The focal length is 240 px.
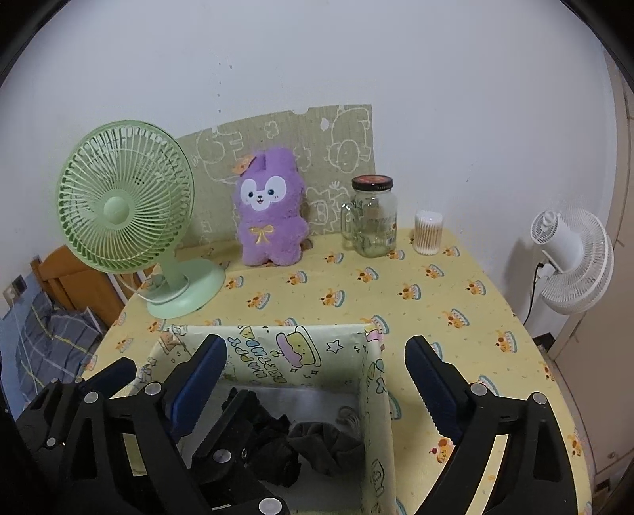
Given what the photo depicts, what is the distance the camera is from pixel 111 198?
0.681 ft

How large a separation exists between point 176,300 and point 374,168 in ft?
1.503

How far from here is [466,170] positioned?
449 mm

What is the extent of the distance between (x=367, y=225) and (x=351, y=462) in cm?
35.8

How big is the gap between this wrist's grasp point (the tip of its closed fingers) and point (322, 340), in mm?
64

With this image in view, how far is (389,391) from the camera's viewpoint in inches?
8.89

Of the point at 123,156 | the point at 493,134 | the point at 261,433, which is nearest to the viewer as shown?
the point at 261,433

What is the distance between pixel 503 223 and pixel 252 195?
0.634 m

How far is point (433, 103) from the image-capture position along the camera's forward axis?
374 mm

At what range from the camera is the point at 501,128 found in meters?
0.377

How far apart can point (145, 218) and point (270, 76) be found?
1.163 feet

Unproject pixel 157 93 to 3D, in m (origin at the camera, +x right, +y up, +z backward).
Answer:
(-0.352, 0.397, -0.346)

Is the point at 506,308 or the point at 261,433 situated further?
the point at 506,308

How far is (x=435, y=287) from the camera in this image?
0.352 metres

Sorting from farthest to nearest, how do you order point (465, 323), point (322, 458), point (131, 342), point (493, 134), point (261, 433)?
1. point (493, 134)
2. point (131, 342)
3. point (465, 323)
4. point (261, 433)
5. point (322, 458)

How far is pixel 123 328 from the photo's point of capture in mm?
347

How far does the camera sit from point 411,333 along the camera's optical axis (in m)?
0.286

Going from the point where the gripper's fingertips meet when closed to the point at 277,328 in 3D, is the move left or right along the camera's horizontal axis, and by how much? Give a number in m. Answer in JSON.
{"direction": "left", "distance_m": 0.032}

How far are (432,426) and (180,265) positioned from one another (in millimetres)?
510

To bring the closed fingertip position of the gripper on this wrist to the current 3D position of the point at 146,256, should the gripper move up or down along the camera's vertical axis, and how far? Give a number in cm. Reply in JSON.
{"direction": "up", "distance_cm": 5.7}

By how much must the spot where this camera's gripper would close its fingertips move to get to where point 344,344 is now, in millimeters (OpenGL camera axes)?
(23, -23, -62)

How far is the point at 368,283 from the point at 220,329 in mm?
253

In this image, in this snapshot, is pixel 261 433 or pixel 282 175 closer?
pixel 261 433

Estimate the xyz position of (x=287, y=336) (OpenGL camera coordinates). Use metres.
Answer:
(-0.022, -0.053, -0.192)

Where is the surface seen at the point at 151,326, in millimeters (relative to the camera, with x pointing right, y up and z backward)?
(-284, -95, -349)

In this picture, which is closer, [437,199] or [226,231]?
[437,199]

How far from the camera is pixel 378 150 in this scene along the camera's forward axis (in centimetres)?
44.4
